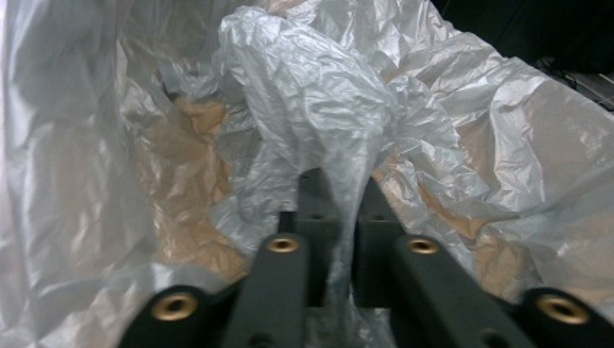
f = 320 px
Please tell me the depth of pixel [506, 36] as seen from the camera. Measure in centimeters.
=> 129.2 cm from the camera.
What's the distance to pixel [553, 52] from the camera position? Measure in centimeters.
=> I'd estimate 167.3 cm.
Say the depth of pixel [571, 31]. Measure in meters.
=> Close to 1.584 m.
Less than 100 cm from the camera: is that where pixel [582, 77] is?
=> no
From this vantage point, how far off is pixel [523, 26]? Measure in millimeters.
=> Approximately 1307 mm.
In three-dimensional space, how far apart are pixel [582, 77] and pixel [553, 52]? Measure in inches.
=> About 7.6 in.
